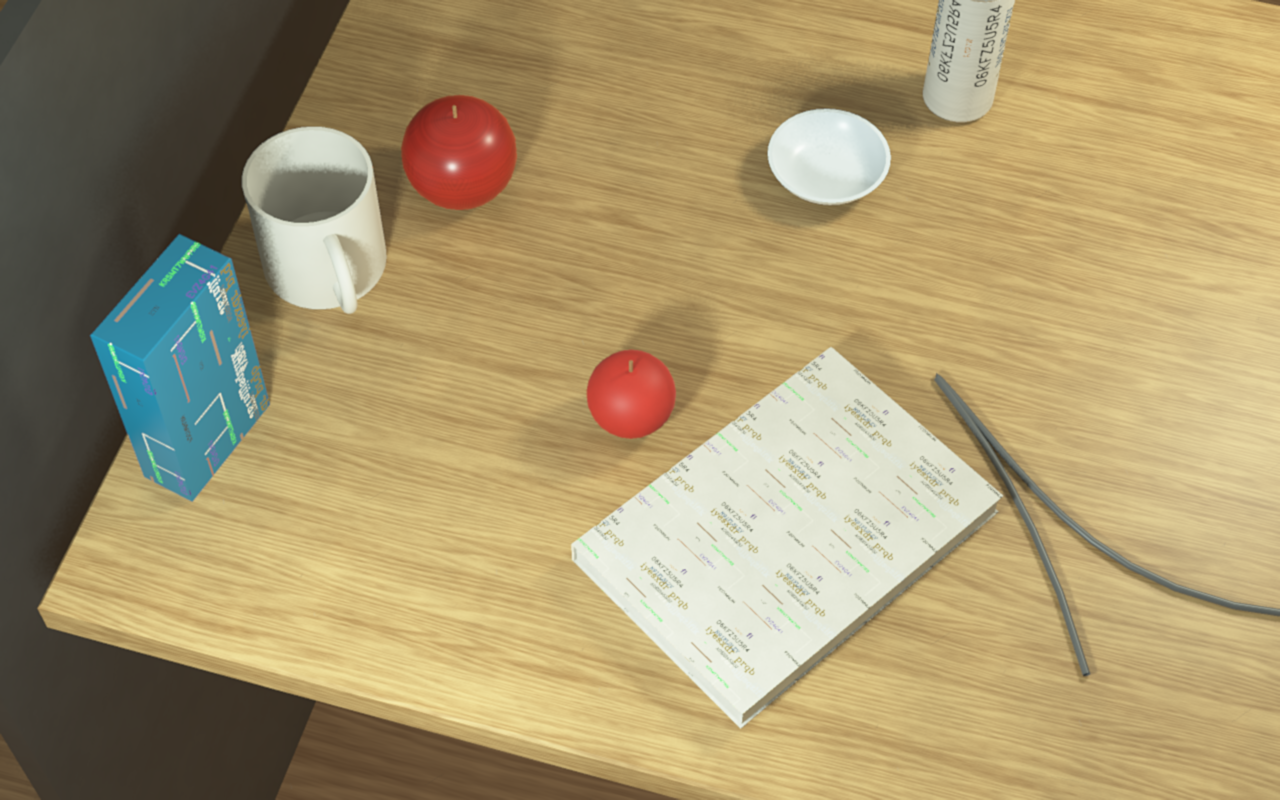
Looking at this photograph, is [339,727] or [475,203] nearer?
[475,203]

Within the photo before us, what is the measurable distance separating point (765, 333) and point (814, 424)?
0.096 metres

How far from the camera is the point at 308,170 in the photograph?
1.442m

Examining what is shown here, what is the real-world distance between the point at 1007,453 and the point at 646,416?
244mm

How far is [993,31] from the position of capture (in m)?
1.453

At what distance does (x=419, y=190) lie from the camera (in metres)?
1.455

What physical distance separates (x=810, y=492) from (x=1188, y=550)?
0.816ft

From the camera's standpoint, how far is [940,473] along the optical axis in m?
1.337

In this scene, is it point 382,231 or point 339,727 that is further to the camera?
point 339,727

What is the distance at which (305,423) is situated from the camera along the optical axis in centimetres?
138.3

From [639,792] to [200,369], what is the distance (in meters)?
1.019

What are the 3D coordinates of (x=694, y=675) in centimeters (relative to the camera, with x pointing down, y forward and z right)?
(17.2, 127.5, 3.4)

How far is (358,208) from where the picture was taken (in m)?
1.374

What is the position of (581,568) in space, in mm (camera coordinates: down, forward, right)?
(109, 1320, -38)

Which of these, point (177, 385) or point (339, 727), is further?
point (339, 727)

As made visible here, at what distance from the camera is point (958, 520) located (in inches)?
51.86

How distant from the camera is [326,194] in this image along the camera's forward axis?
1.465 meters
